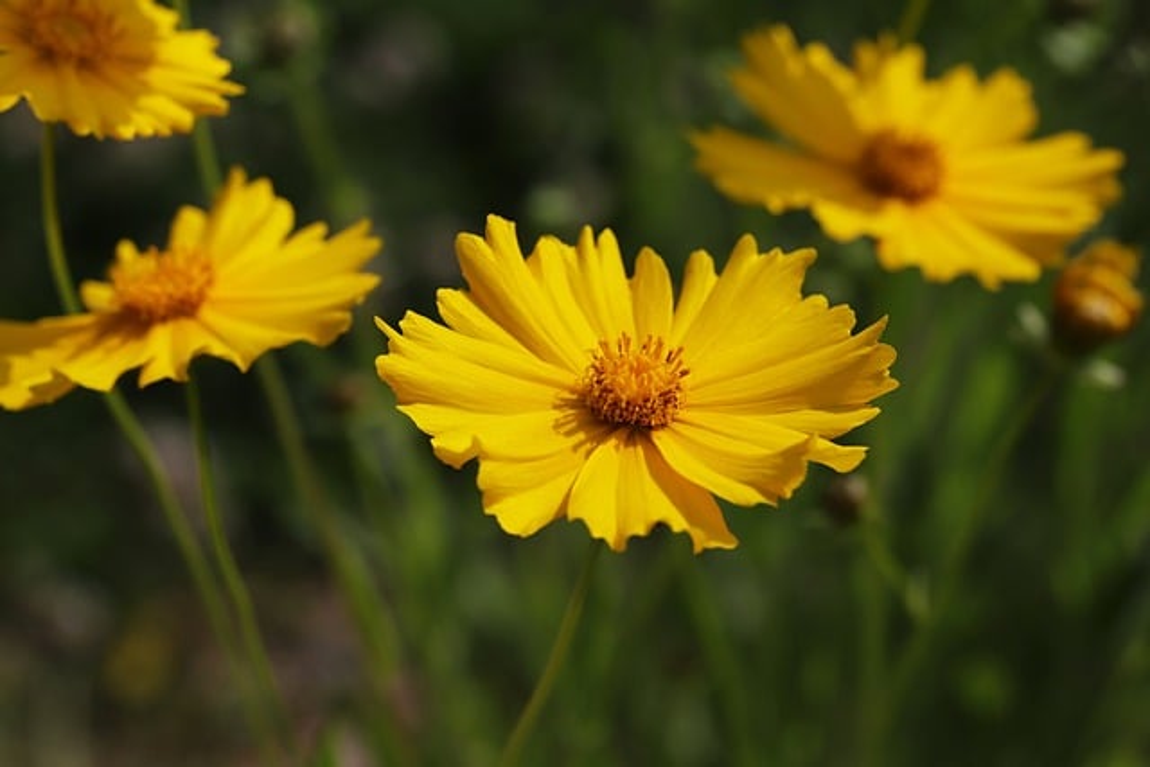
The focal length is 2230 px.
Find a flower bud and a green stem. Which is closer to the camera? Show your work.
Flower bud: pixel (1096, 297), depth ≈ 24.8 cm
Green stem: pixel (234, 581), depth ≈ 21.8 cm
Comparison: 21.8 < 24.8
Closer to the camera: green stem
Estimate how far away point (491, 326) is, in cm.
21.0
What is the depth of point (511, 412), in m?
0.207
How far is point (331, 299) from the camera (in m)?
0.218
